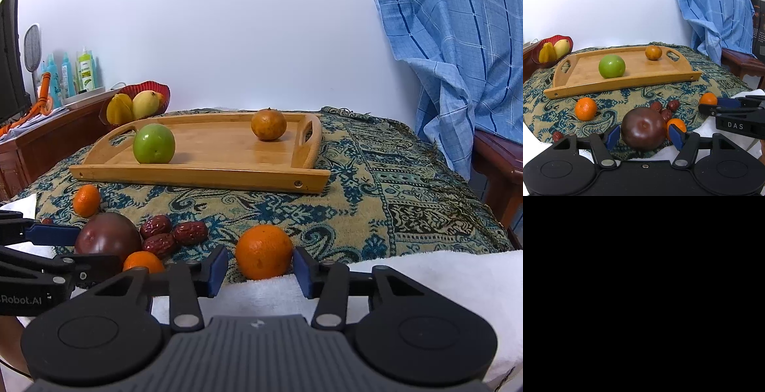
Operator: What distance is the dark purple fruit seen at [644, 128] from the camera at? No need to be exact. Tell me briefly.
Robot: Maybe 15 centimeters.
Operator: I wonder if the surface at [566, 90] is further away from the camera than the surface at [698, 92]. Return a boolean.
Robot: False
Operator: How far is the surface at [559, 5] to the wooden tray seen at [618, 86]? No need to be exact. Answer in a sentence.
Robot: It comes to 72 centimeters.
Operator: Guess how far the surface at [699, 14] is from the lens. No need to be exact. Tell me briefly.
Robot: 62 centimeters, roughly.
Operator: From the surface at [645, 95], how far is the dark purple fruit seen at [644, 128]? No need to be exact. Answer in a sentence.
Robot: My estimate is 12 centimeters.
